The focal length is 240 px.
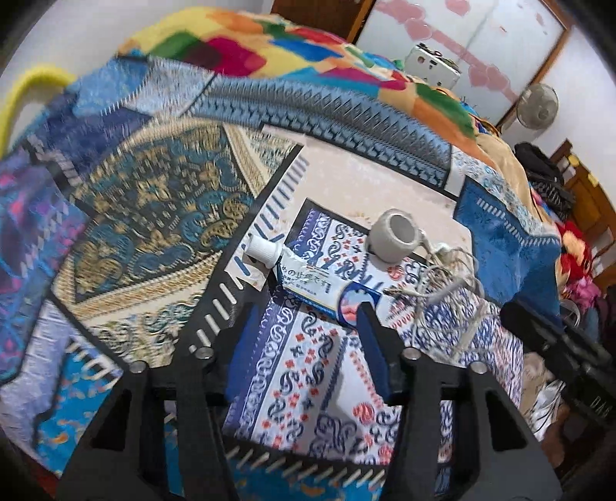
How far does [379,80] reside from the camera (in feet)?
0.947

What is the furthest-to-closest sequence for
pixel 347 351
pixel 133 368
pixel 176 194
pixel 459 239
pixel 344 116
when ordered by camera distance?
pixel 344 116 → pixel 459 239 → pixel 176 194 → pixel 347 351 → pixel 133 368

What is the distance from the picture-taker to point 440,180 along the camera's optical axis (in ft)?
0.925

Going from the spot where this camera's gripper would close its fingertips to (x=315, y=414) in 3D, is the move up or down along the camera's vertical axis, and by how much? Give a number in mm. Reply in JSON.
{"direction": "down", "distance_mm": 58}

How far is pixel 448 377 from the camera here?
0.208 ft

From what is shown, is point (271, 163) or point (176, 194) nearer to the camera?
point (176, 194)

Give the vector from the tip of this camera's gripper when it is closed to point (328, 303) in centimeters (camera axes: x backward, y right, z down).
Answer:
(-0.6, 1.2, -0.2)

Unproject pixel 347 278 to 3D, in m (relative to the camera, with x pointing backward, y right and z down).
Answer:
(-0.158, 0.026, 0.020)

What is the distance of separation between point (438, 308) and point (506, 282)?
0.155 metres

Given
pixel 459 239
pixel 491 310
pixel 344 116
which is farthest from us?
pixel 344 116

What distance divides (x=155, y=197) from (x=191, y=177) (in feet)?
0.110

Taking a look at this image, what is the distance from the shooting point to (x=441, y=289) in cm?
17.8

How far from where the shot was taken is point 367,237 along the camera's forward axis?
0.181 m

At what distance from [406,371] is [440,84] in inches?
67.44

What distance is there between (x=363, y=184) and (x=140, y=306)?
0.206 metres

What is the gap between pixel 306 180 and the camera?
0.630 feet

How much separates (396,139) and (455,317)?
23.3cm

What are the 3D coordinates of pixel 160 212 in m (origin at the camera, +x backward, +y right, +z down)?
(-0.145, -0.107, -0.026)

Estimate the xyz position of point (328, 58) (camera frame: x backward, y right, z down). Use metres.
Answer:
(-0.376, 0.041, -0.399)

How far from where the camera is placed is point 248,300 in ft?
0.427

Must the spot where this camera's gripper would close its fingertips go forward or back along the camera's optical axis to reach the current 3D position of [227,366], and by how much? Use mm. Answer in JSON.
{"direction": "back", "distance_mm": 61}

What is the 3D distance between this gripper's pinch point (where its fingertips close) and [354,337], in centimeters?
3.7

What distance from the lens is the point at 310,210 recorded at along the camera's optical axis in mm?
177

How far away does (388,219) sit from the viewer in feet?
0.536

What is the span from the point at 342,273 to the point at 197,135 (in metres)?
0.185

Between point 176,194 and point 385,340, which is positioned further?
point 176,194

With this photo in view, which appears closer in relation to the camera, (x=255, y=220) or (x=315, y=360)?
(x=315, y=360)
